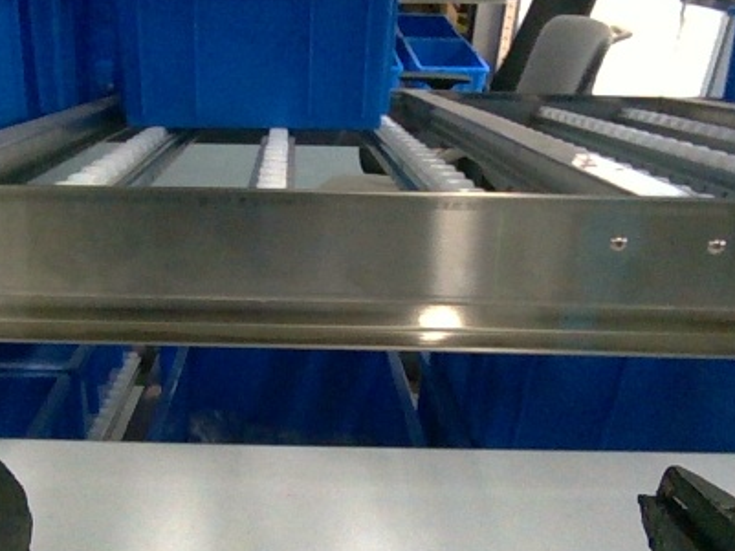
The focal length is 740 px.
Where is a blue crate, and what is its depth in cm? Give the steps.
Position in the image: (219, 48)
Edges: (119, 50), (390, 53)
Apparent size = sqrt((390 - 119)**2 + (53 - 50)**2) = 271 px
Physical size ~ 31.6 cm
Depth = focal length * physical size / apparent size = 740 * 31.6 / 271 = 86.3 cm
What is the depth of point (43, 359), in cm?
108.5
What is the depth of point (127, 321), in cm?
45.6
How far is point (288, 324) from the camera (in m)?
0.46
